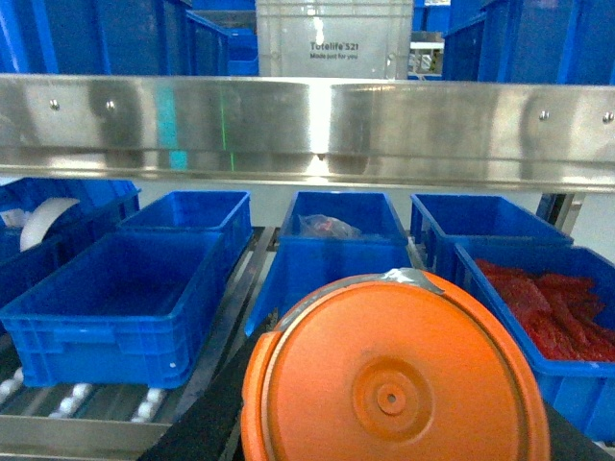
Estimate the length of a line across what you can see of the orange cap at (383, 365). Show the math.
True size ≈ 4.7 cm
Endpoints: (249, 365), (527, 365)
Apparent size = 527 - 249 = 278 px
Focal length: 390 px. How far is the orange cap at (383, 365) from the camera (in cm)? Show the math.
Distance = focal length * true size / apparent size = 390 * 4.7 / 278 = 6.6 cm
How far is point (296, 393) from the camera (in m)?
0.063
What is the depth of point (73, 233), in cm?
109.2
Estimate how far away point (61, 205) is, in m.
1.047
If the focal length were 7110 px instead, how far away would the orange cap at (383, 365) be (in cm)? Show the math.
Distance = focal length * true size / apparent size = 7110 * 4.7 / 278 = 120.2 cm
